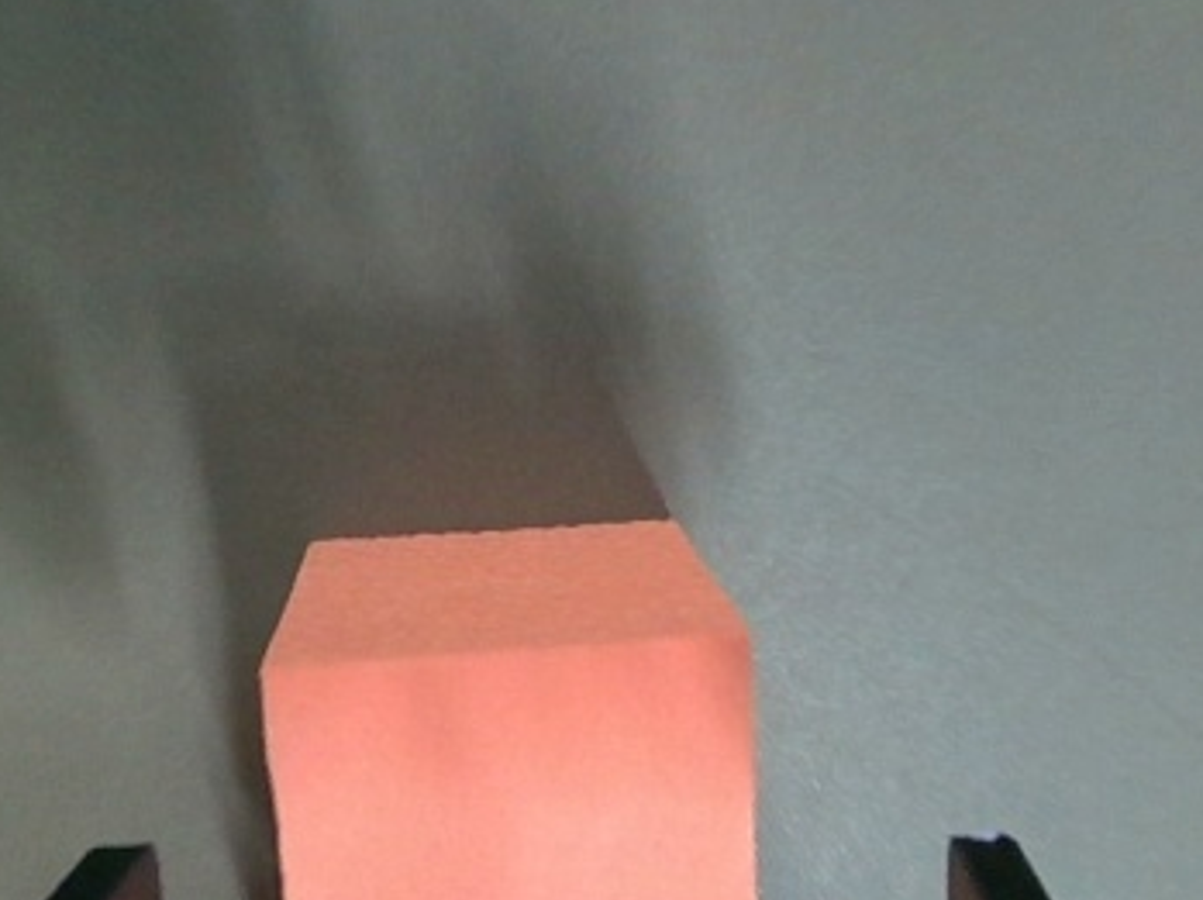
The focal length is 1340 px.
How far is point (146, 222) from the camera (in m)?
0.206
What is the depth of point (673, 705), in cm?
15.4
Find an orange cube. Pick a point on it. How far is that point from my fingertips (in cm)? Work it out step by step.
Where the fingertips would meet: pixel (557, 856), depth ~ 16.4 cm
Orange cube: pixel (511, 712), depth ~ 15.1 cm
Ahead = object depth - fingertip depth = 15.1 - 16.4 = -1.3 cm
Right of the fingertips ~ -0.4 cm
Down from the fingertips ~ -2.1 cm
Distance = sqrt(ahead**2 + right**2 + down**2) = sqrt((-1.3)**2 + (-0.4)**2 + (-2.1)**2) = 2.5 cm
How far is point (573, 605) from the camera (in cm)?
17.0
